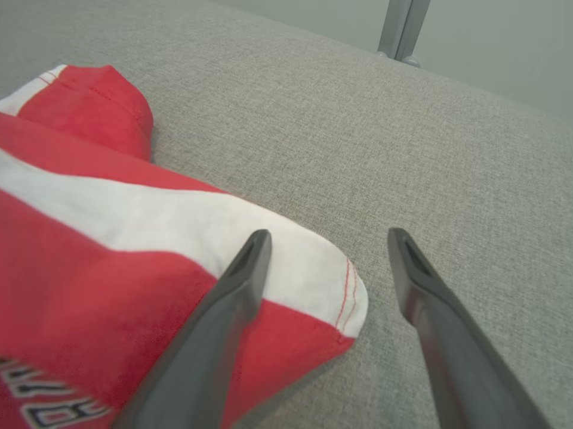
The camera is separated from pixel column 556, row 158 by 20 cm.
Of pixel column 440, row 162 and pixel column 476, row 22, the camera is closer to pixel column 440, row 162.
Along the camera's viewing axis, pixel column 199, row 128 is 18 cm out.
